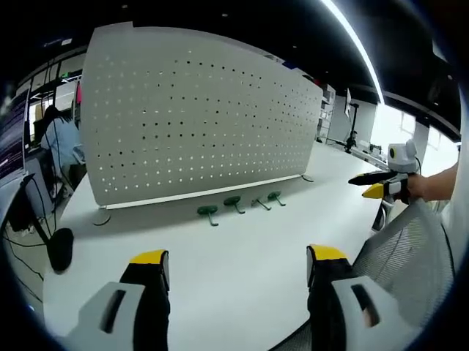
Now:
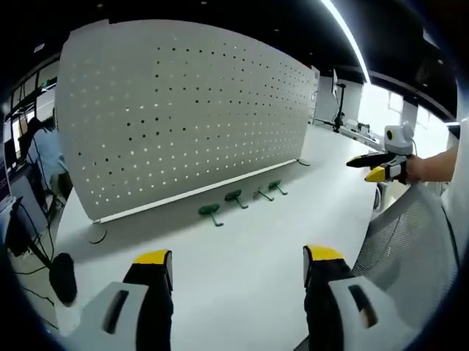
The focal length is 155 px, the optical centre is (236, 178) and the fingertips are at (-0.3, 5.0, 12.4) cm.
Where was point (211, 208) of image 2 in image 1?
[209, 209]
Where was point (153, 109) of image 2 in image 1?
[167, 114]
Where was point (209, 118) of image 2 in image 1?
[218, 128]
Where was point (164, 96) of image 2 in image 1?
[177, 103]
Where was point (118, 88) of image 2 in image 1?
[137, 91]
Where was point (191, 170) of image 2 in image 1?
[196, 172]
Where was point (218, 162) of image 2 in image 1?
[222, 169]
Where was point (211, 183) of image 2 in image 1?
[213, 188]
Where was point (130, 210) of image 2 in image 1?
[135, 202]
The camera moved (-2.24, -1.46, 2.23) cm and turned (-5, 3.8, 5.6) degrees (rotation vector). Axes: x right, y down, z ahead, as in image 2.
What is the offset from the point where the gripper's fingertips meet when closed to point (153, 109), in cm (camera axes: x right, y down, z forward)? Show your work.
Same point in image 1: (167, 114)
Lens distortion: too large to triangulate
Depth ≈ 21.7 cm
Right of the camera ≈ -14.1 cm
Down from the camera ≈ -11.8 cm
From the fingertips = (right, down, depth) − fingertips = (-14.1, -11.8, 21.7) − (-0.3, 5.0, 12.4) = (-13.8, -16.8, 9.3) cm
Between the fingers? no
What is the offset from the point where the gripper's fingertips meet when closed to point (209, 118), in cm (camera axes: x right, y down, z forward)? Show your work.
Same point in image 1: (218, 128)
Lens distortion: small
Without the rotation = (218, 128) rotated by (5, -3.8, -5.6) degrees = (201, 115)
Shift in x = 201 − 209 = -8 px, too small to triangulate
Depth ≈ 29.5 cm
Right of the camera ≈ -5.4 cm
Down from the camera ≈ -12.1 cm
From the fingertips = (right, down, depth) − fingertips = (-5.4, -12.1, 29.5) − (-0.3, 5.0, 12.4) = (-5.1, -17.1, 17.1) cm
Between the fingers? no
